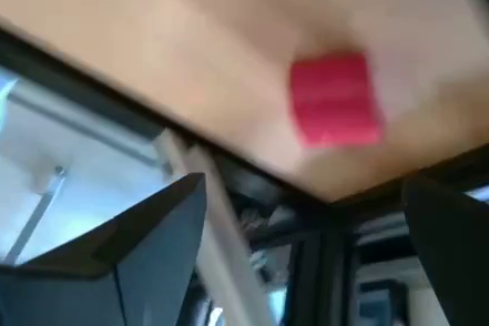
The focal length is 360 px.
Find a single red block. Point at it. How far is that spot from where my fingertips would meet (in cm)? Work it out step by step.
Where the fingertips would meet: pixel (309, 186), depth ≈ 10.9 cm
Single red block: pixel (334, 98), depth ≈ 12.9 cm
Ahead = object depth − fingertip depth = 12.9 − 10.9 = 2.0 cm
Right of the fingertips ≈ 1.1 cm
Down from the fingertips ≈ -2.8 cm
Straight-line distance = √(ahead² + right² + down²) = √(2.0² + 1.1² + (-2.8)²) = 3.6 cm
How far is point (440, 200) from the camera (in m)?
0.085
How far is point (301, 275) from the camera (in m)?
0.198
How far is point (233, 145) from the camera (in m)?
0.194
